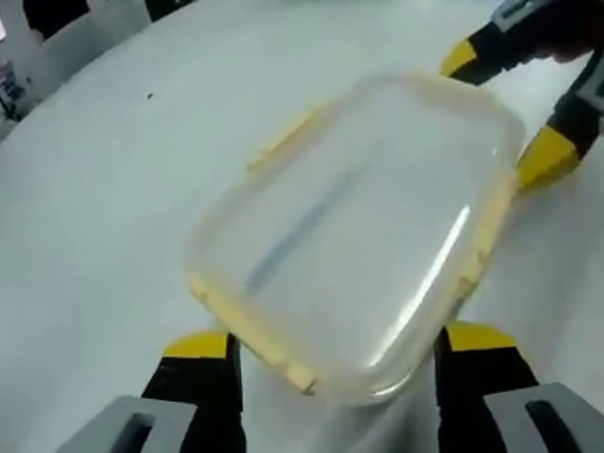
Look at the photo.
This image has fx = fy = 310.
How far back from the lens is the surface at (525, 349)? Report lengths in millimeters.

Roughly 132 millimeters.

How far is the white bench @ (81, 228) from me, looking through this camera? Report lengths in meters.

Looks like 0.261 meters.

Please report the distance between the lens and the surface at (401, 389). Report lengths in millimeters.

The surface at (401, 389) sits about 142 millimeters away.

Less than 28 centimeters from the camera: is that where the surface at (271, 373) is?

yes

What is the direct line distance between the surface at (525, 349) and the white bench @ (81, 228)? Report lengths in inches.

14.9 inches

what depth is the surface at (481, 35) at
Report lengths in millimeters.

Approximately 148 millimeters.

